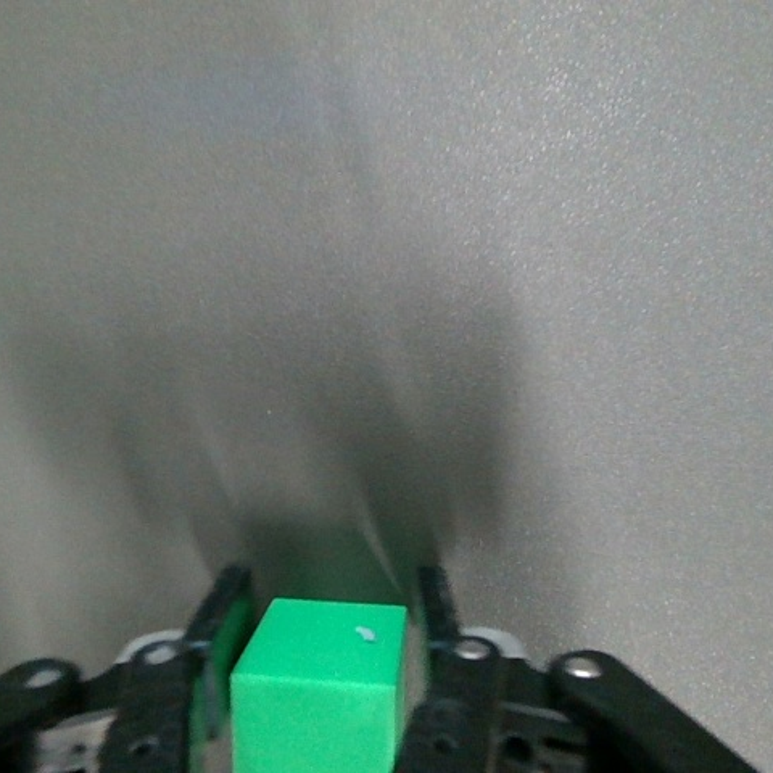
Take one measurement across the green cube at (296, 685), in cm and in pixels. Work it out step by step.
Real size ≈ 3.5 cm
Edges: (231, 685), (403, 685)
Apparent size = 403 - 231 = 172 px
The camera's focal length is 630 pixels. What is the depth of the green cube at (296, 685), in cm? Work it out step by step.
Depth = focal length × real size / apparent size = 630 × 3.5 / 172 = 12.8 cm
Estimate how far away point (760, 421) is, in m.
0.14
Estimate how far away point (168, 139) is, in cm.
14.3
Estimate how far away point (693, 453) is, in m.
0.14
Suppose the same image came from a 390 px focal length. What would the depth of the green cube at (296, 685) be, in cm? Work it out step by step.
Depth = focal length × real size / apparent size = 390 × 3.5 / 172 = 7.9 cm
